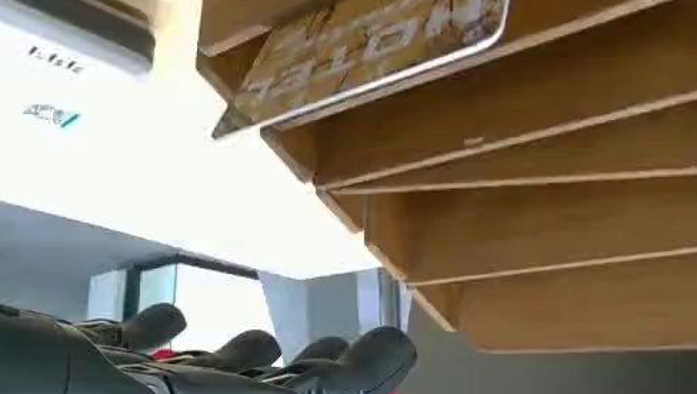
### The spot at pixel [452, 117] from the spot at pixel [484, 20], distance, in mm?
distance from the spot at pixel [452, 117] to the spot at pixel [484, 20] is roughly 70 millimeters

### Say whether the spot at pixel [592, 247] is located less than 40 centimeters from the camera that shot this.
yes

